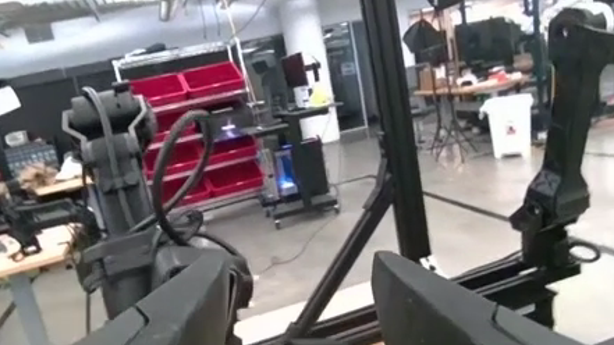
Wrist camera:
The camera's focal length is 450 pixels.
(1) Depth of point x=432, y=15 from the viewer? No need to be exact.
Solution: About 495 cm.
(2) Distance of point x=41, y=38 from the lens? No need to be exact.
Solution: About 422 cm.
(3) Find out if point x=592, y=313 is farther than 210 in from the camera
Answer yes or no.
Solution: No.
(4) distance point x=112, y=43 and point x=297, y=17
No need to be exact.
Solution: About 201 cm.
